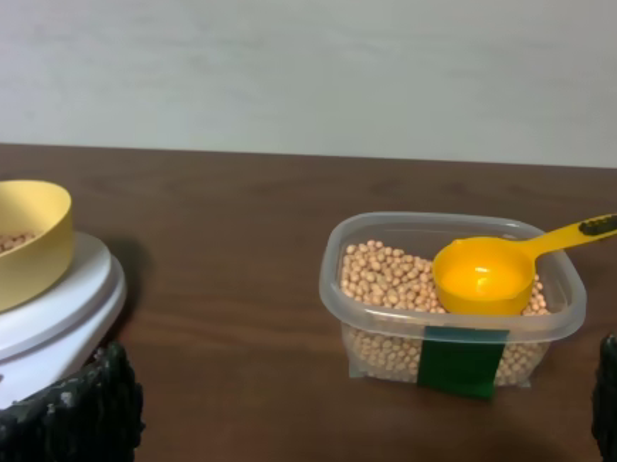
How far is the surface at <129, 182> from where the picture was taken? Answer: About 58.0 centimetres
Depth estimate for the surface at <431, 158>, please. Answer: About 60.8 centimetres
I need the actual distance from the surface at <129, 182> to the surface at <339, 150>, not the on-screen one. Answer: About 26.6 centimetres
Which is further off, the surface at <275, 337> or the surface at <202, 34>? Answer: The surface at <202, 34>
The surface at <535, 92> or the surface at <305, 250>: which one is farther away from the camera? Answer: The surface at <535, 92>
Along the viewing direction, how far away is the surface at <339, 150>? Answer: About 62.3 centimetres
